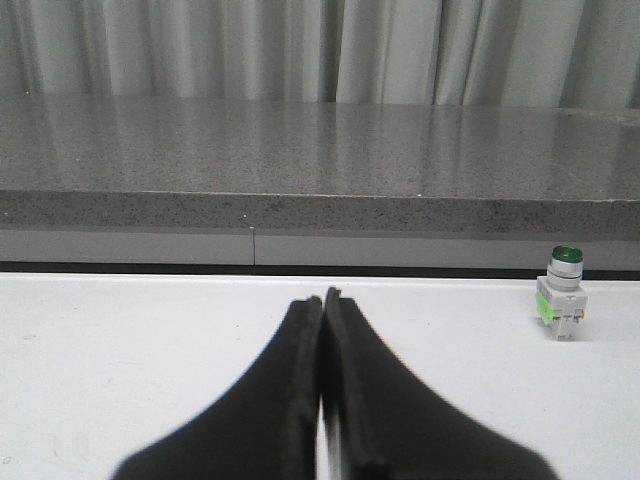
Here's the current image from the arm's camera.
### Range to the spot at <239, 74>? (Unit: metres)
Looks like 1.078m.

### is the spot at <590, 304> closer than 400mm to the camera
No

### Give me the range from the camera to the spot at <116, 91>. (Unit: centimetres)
Estimated at 106.7cm.

